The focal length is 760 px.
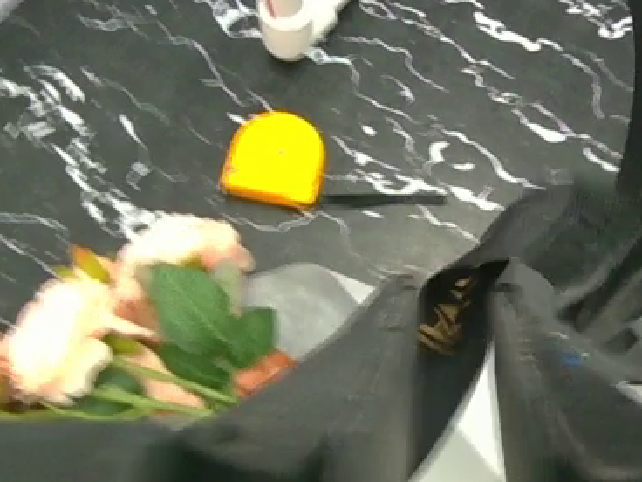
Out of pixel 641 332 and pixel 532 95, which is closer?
pixel 641 332

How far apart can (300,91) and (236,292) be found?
0.530 ft

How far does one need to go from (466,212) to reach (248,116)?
159 millimetres

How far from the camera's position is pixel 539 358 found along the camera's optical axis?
3.87 inches

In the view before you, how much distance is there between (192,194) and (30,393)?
0.16 metres

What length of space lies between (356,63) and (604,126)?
0.587 feet

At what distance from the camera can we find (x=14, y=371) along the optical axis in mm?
396

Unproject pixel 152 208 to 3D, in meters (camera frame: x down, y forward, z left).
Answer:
(-0.021, 0.500, 0.102)

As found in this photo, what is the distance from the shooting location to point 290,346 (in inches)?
18.29

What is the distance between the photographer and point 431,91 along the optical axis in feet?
1.69

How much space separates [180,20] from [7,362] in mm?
261

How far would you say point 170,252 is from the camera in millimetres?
422

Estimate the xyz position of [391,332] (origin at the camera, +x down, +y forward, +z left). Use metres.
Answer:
(0.013, 0.112, -0.011)

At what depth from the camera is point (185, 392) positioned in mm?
420

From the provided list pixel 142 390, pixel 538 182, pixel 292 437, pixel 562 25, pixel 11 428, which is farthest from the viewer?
pixel 562 25

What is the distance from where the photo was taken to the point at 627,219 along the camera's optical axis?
0.20 metres

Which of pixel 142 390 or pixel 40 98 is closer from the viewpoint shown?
pixel 142 390

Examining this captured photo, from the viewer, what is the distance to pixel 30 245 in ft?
1.63

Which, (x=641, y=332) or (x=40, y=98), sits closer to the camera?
(x=641, y=332)

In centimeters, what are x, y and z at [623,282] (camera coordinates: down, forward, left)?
(1.2, 20.8, -8.8)

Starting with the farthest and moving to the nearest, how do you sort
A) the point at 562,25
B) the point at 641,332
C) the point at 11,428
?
the point at 562,25 > the point at 641,332 > the point at 11,428

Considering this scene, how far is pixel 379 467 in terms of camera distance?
7.7 centimetres
